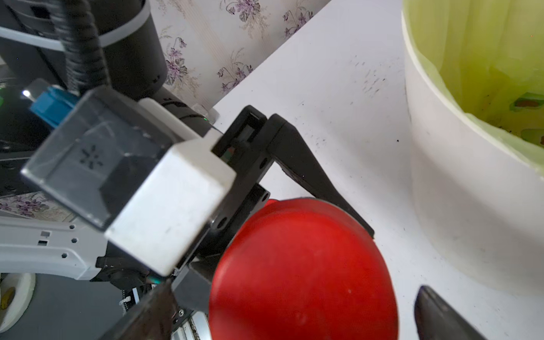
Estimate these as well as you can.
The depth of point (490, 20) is 23.0 cm.
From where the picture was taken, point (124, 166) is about 7.6 cm away.
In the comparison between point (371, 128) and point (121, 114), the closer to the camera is point (121, 114).
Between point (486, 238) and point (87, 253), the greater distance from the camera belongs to point (87, 253).
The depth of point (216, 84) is 69.5 cm.
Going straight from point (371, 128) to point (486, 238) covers 30.7 cm.
